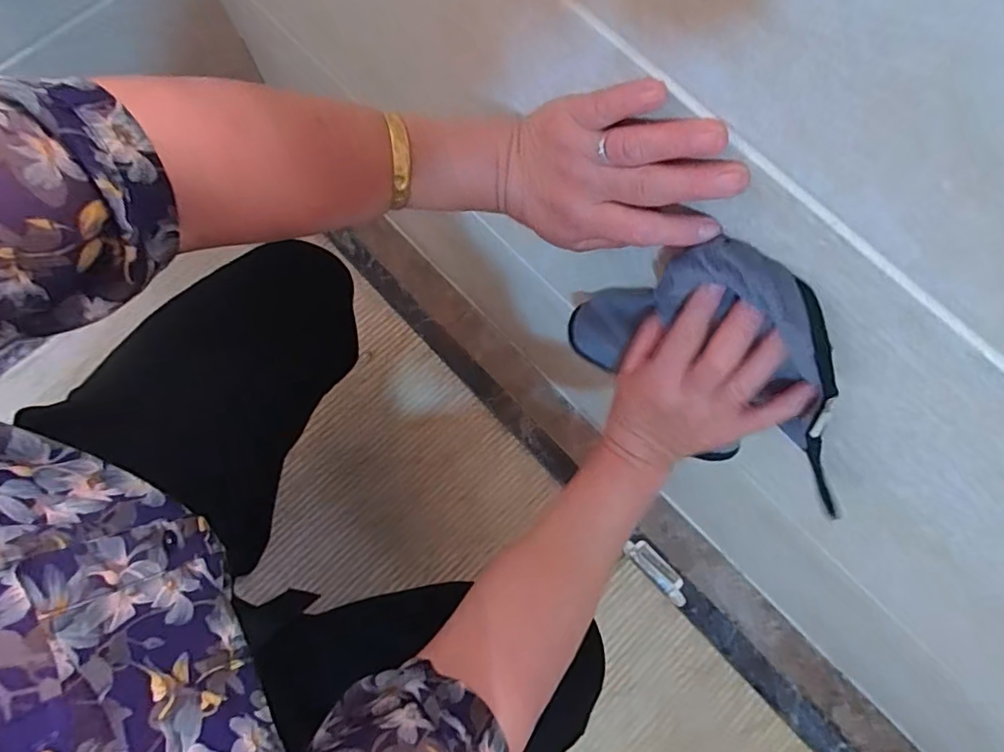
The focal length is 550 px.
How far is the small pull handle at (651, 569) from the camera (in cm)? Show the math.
Endpoints: (627, 542), (686, 602)
True size ≈ 11.7 cm
Size in pixels = √((686 − 627)² + (602 − 542)²) = 84 px
Depth = focal length × true size / size in pixels = 550 × 11.7 / 84 = 76.6 cm
